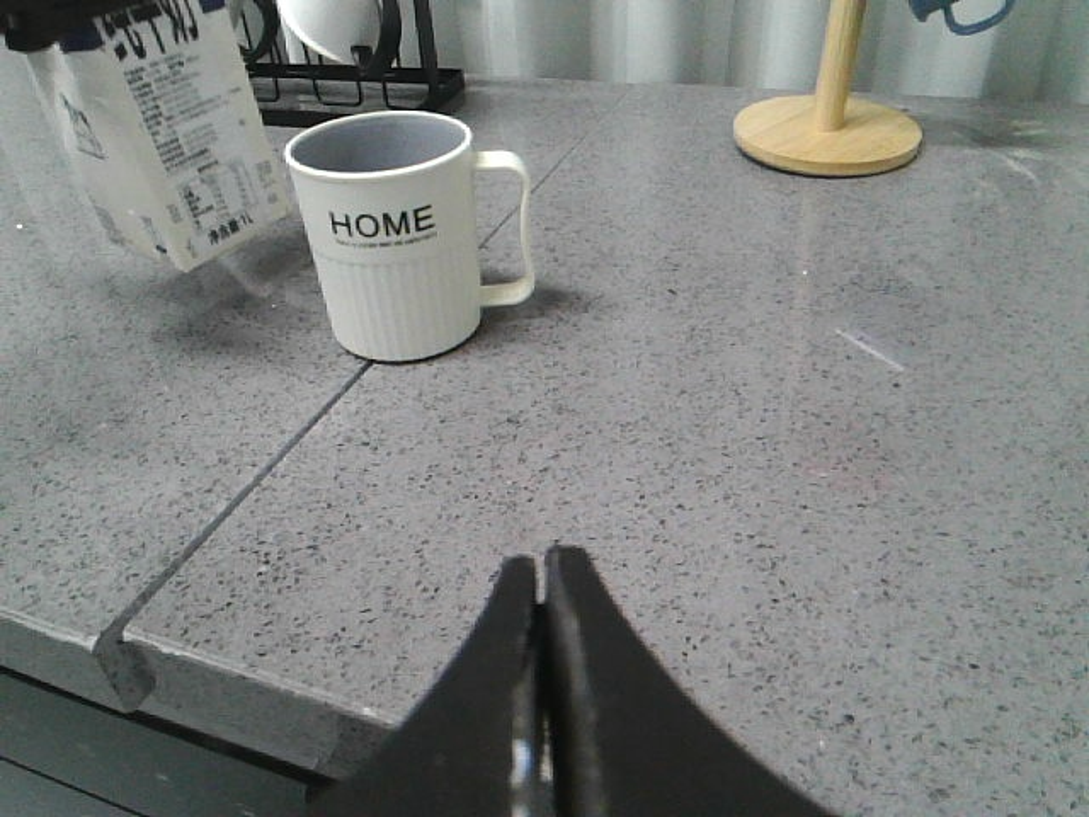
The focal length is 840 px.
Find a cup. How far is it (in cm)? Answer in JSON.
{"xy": [383, 179], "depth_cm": 34.5}
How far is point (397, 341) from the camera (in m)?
0.394
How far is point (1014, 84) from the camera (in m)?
0.689
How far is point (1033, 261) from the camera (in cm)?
45.3
